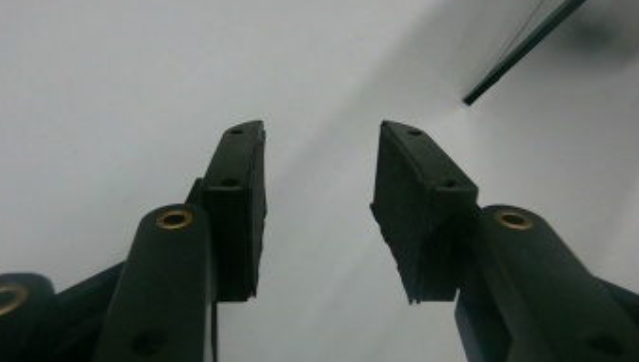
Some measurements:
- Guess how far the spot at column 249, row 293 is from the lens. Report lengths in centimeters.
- 8.8cm
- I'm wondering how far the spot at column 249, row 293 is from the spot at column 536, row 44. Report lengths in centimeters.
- 24.7cm
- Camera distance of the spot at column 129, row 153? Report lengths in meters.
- 0.189m
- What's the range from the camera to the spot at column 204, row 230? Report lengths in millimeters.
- 73mm
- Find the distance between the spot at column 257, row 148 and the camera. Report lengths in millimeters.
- 99mm
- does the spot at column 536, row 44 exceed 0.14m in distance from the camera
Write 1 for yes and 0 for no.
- 1
